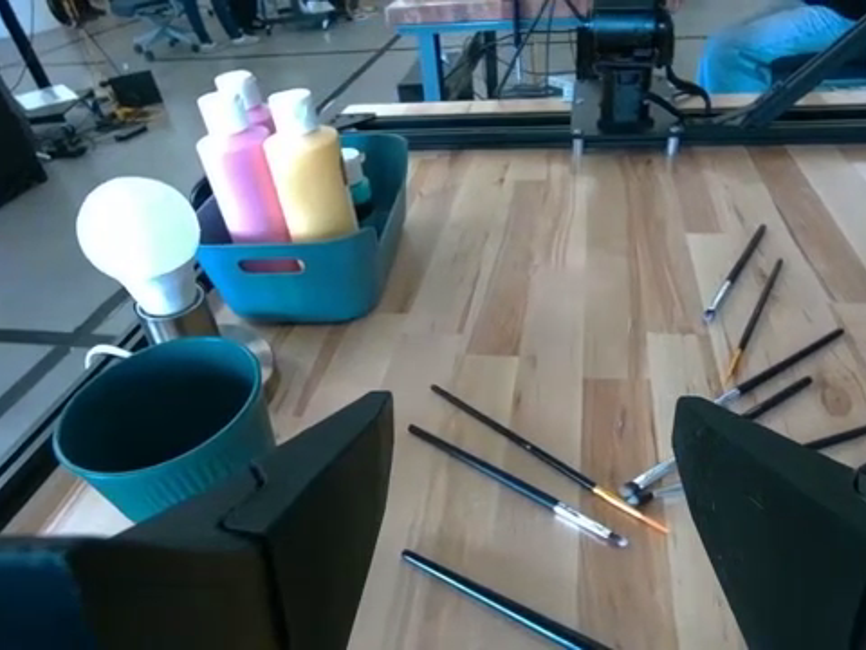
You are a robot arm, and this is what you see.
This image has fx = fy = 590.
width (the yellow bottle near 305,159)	4.5 centimeters
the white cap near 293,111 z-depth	37.2 centimeters
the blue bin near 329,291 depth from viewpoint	42.5 centimeters
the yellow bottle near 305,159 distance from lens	38.1 centimeters
